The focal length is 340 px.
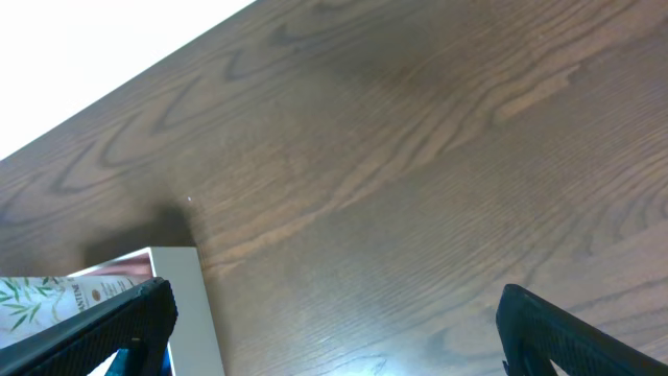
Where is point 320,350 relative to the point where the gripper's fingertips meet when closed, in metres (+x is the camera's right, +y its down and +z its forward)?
(-0.012, 0.165, 0.316)

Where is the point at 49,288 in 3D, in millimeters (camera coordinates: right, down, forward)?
(-261, 95, 311)

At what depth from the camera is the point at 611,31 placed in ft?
1.335

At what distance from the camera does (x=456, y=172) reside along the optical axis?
0.415 meters

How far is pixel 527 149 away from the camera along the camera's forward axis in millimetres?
403

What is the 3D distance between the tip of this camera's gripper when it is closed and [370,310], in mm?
337

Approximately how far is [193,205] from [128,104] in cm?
20.8

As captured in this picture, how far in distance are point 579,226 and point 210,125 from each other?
492 millimetres

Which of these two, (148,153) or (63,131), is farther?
(63,131)

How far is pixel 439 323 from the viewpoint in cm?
39.0

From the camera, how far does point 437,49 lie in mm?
448

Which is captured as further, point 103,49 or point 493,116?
point 103,49

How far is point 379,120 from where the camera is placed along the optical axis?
0.447 m

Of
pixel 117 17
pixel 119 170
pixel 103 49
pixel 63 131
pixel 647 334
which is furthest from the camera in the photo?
pixel 63 131

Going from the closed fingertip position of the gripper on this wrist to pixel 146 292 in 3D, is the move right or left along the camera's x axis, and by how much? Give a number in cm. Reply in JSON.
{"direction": "left", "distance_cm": 4.7}

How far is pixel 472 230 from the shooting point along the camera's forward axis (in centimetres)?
40.0

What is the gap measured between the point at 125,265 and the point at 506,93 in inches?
19.95

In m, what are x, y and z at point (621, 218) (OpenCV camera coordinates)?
(0.322, 0.036, 0.371)

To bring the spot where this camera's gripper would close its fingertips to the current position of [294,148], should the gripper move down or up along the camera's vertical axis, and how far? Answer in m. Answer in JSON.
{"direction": "up", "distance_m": 0.086}

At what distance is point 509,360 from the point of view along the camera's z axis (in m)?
0.088

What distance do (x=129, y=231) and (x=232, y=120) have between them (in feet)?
0.726

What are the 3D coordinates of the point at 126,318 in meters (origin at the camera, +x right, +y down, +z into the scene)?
(-0.047, 0.030, 0.077)

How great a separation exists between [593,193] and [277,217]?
378mm

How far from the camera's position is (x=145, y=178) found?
0.504 meters

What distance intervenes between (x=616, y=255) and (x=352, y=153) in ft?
1.043

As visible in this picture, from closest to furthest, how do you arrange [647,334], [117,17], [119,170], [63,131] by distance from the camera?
[647,334] < [117,17] < [119,170] < [63,131]
